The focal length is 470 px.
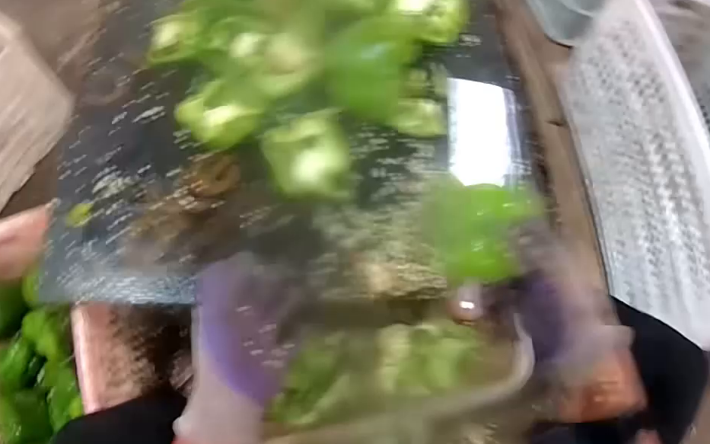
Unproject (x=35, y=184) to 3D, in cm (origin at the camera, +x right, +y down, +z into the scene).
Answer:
(-66.6, -9.1, 81.9)

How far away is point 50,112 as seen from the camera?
0.81 m

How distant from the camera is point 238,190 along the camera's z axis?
0.52 metres

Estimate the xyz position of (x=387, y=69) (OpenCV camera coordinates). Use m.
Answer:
(0.040, -0.175, 0.521)

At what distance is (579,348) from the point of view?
0.30 meters

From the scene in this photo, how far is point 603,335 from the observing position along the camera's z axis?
0.29 metres

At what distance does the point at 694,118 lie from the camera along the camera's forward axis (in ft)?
1.43

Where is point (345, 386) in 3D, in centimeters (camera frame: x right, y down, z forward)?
(-1.0, 20.7, 57.0)

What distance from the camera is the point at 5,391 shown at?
57.3 cm

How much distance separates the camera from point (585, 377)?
0.30 meters

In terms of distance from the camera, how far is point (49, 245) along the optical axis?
485 mm

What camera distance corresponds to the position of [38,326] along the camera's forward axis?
0.59m
